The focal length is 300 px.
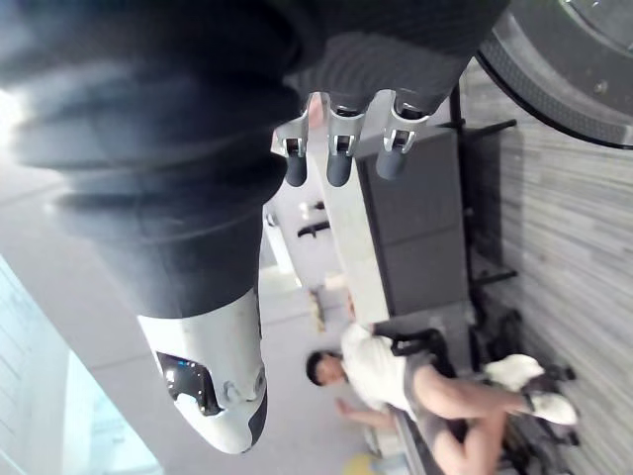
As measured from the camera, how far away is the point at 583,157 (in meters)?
0.867

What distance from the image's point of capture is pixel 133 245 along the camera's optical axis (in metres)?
0.052

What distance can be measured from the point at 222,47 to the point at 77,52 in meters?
0.016

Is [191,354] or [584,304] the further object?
[584,304]

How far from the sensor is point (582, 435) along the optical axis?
1290mm

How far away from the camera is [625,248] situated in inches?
32.72

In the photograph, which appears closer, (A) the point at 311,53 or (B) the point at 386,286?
(A) the point at 311,53

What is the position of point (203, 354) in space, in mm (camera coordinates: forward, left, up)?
(66, 23, -24)

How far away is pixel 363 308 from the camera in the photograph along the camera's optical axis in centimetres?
128.9

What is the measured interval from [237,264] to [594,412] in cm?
172.2

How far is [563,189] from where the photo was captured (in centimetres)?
97.4

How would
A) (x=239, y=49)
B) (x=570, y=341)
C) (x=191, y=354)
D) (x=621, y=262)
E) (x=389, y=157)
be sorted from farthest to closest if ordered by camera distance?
(x=570, y=341)
(x=621, y=262)
(x=389, y=157)
(x=191, y=354)
(x=239, y=49)

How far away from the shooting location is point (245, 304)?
6.8cm

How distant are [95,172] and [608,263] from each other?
1279mm

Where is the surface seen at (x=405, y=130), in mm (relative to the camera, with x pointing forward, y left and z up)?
(131, -42, 52)

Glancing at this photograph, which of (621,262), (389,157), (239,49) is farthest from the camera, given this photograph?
(621,262)

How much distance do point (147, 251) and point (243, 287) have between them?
21mm

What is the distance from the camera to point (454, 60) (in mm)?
62

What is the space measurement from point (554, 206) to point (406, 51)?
1.292 meters

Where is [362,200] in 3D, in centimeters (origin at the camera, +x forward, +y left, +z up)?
(112.2, -20.3, 18.0)

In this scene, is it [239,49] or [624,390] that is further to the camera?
[624,390]

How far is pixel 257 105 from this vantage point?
4.2 centimetres
